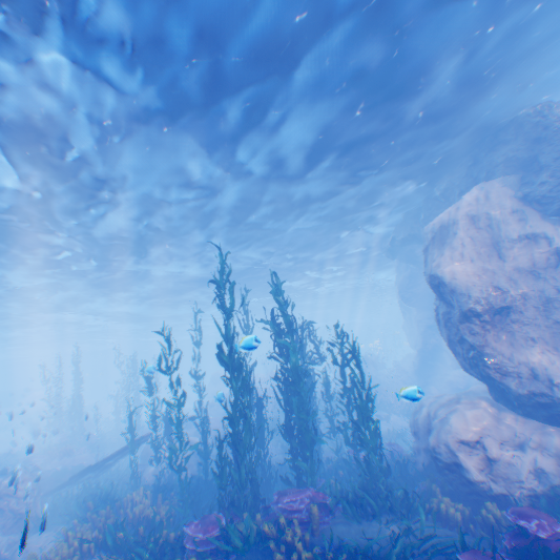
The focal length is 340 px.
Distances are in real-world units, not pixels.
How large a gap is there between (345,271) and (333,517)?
25.0 metres

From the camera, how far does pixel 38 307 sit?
2909 cm

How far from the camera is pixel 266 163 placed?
43.8 ft

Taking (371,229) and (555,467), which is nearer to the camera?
(555,467)

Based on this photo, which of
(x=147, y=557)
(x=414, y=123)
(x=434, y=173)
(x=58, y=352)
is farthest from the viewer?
(x=58, y=352)

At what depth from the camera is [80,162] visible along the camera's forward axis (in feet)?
38.1

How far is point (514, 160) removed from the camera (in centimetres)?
1319

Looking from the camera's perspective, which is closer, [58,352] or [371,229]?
[371,229]

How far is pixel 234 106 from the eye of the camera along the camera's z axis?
10310 mm

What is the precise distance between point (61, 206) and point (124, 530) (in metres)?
12.4

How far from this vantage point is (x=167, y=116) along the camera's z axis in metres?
10.2

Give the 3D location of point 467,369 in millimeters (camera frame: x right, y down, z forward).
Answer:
(5842, 2828, 10640)

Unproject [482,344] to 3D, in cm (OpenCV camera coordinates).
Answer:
(572, 184, 967)

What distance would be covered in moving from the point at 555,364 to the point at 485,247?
4157 mm

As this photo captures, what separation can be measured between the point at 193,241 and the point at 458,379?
1998 cm

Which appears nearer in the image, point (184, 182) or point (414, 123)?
point (414, 123)

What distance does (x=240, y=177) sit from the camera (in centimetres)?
1399

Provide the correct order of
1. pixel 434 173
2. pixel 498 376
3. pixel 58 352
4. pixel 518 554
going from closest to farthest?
pixel 518 554
pixel 498 376
pixel 434 173
pixel 58 352

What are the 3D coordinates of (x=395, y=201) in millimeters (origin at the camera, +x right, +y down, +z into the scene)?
(6133, -4160, 18482)

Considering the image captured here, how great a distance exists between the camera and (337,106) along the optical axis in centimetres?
1100

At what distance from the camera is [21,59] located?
7883 mm

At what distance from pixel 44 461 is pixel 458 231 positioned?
2710 centimetres

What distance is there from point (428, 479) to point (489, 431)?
84.2 inches
